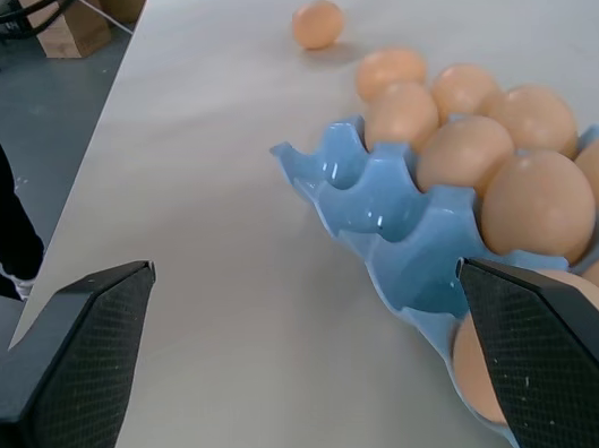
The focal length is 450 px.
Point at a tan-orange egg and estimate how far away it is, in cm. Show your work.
Location: (391, 66)
Edges: (356, 82), (423, 58)
Span in the image = sqrt((423 - 356)**2 + (82 - 58)**2) = 71 px
Physical span ~ 4.8 cm
Depth = focal length * physical span / span in the image = 450 * 4.8 / 71 = 30.4 cm
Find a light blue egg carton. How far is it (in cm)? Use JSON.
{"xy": [411, 235], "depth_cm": 17.3}
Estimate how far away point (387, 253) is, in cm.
17.3
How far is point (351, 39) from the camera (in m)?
0.42
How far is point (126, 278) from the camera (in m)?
0.09
